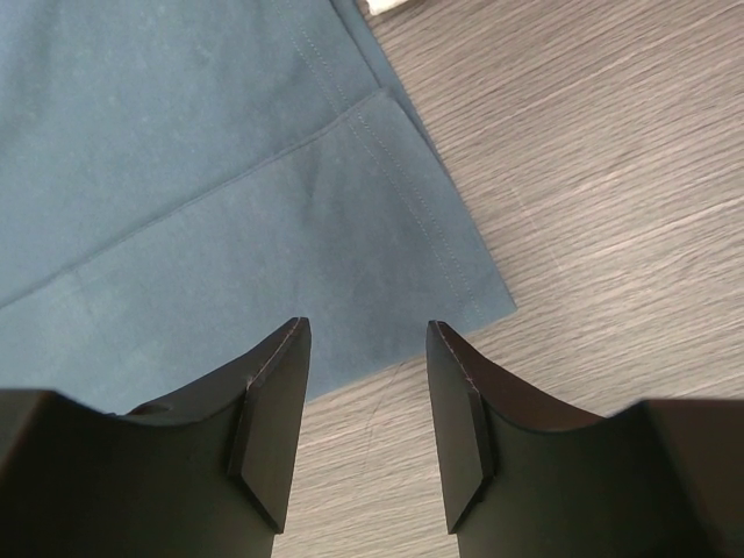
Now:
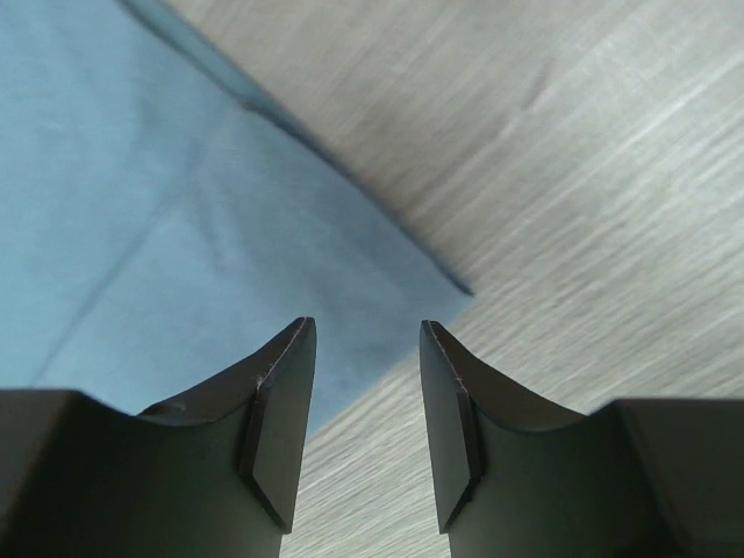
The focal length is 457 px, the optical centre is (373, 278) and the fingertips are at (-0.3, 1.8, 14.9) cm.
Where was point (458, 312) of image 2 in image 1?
[495, 320]
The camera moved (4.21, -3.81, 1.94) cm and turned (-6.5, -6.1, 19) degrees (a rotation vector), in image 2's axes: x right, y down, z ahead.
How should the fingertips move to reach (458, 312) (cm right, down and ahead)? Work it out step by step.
Same point in image 1: (495, 320)
Lens distortion: small
With the camera's turn undone = (495, 320) rotated by (6.5, 6.1, -19) degrees = (547, 218)
Parallax in y = 218 - 312 = -94 px
Pixels from centre = 218 - 278 = -60 px
Depth = (focal length · move down - pixels from centre · move ahead) / parallax = (457 · (-3.81) - (-60) · 1.94) / (-94) = (-1741.17 - (-116.4)) / (-94) = -1624.77 / (-94) = 17.3 cm
Right of the camera = (x - centre x) · depth / focal length = (458 - 373) · 17.3 / 457 = 3.2 cm
Down from the camera = (y - centre y) · depth / focal length = (312 - 278) · 17.3 / 457 = 1.3 cm
From the fingertips = (right, down, depth) - fingertips = (3.2, 1.3, 17.3) - (-0.3, 1.8, 14.9) = (3.5, -0.5, 2.4) cm
Would the fingertips close on that exact spot? no
